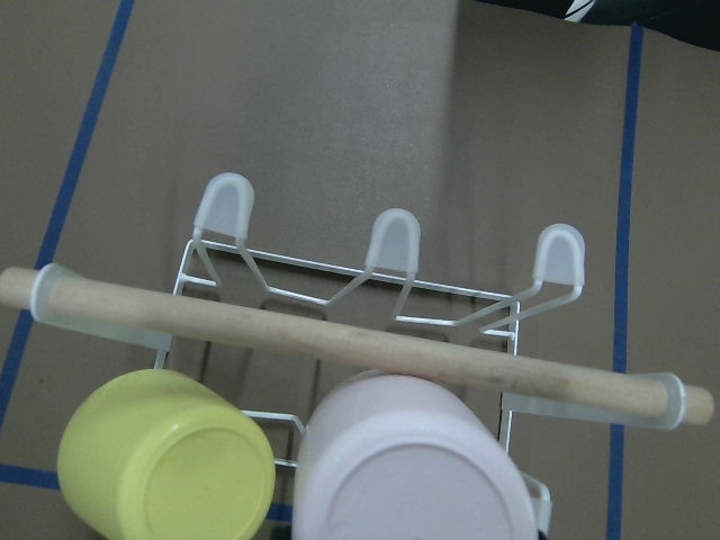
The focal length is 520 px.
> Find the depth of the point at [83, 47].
Approx. 0.379 metres
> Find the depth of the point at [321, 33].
Approx. 0.401 metres
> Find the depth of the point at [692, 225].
Approx. 0.396 metres
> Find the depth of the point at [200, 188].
Approx. 0.363 metres
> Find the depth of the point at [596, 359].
Approx. 0.364 metres
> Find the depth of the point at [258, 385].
Approx. 0.336 metres
